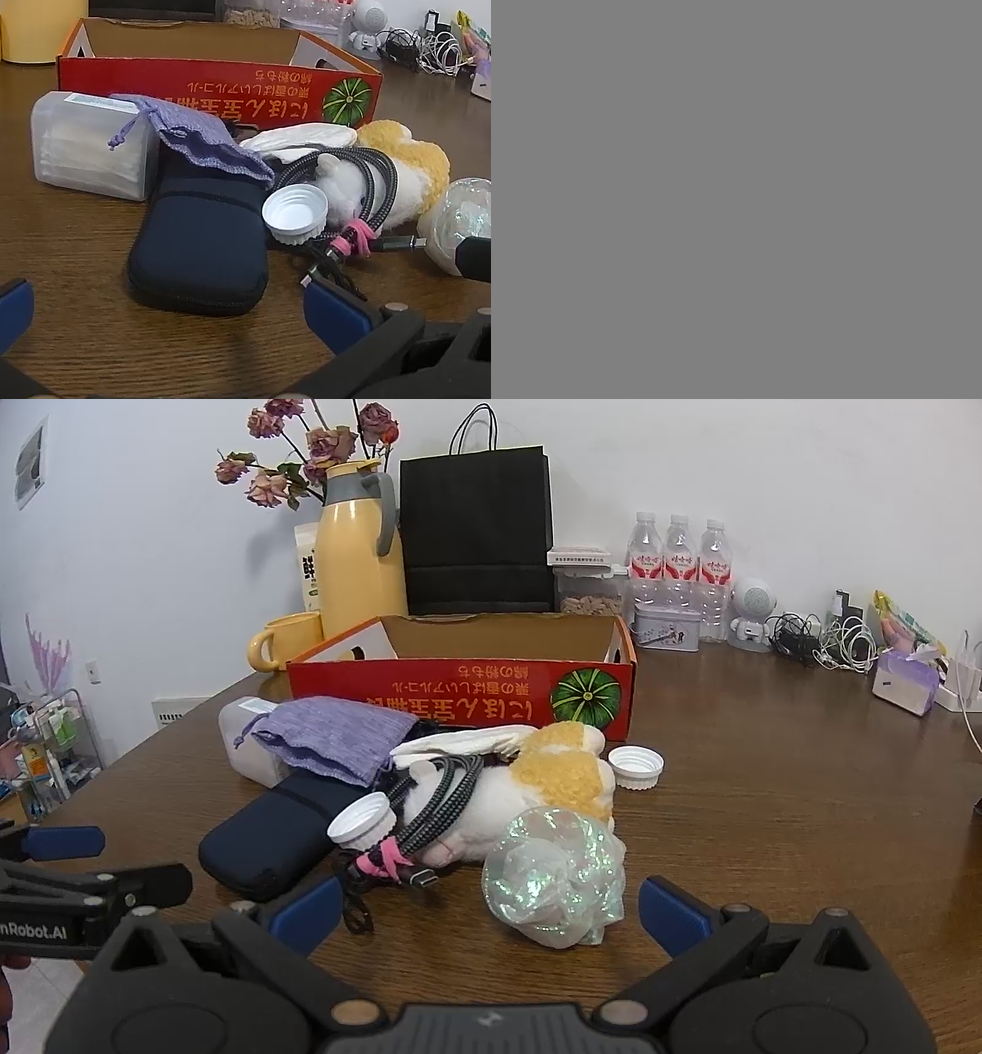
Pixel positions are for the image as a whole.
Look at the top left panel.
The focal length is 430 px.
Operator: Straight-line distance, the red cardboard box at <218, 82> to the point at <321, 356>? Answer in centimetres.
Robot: Approximately 26.6 centimetres.
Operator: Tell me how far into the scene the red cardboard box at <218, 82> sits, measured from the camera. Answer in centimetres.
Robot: About 38.2 centimetres.
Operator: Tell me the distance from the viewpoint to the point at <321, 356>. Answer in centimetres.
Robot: Estimated at 20.6 centimetres.
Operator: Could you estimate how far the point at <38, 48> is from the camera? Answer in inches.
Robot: Somewhere near 20.8 inches.
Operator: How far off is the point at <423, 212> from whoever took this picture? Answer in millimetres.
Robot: Maybe 291 millimetres.
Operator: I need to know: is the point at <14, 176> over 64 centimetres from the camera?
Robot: No
